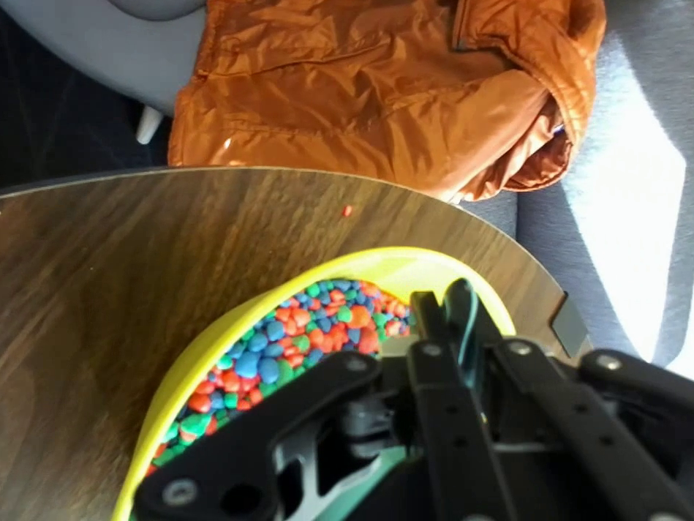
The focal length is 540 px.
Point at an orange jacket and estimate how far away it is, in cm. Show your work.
Location: (377, 104)
Endpoints: (177, 97), (594, 97)
Size in pixels = 594 - 177 = 417 px
True size ≈ 56.2 cm
Depth = focal length × true size / size in pixels = 540 × 56.2 / 417 = 72.8 cm
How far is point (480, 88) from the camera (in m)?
0.669
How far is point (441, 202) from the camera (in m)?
0.271
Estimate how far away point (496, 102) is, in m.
0.669
